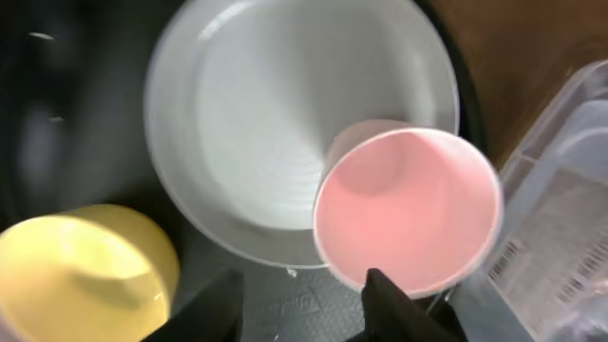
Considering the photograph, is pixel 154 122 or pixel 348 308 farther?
pixel 348 308

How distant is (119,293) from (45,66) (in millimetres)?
179

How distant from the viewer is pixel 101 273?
249 mm

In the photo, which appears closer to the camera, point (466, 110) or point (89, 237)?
point (466, 110)

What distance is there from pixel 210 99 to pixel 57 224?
127mm

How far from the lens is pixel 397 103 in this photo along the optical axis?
0.651 ft

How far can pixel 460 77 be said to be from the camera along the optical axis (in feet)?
0.599

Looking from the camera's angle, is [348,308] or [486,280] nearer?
[486,280]

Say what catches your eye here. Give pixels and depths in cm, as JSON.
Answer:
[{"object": "pink cup", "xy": [408, 209], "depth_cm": 18.6}, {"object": "plate", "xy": [257, 124], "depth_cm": 20.8}]

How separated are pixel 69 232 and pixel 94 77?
0.379 ft

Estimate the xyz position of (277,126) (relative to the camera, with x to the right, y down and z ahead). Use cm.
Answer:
(-1.6, -2.9, 20.8)

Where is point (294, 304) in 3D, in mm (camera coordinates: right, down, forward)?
(-6, 110, 253)

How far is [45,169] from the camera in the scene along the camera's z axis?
22.8 cm

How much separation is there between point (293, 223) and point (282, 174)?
0.039m

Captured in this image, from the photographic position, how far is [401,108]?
19.9 cm

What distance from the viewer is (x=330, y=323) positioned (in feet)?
0.842

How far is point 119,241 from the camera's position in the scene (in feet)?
0.608

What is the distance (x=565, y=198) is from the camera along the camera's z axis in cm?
16.5
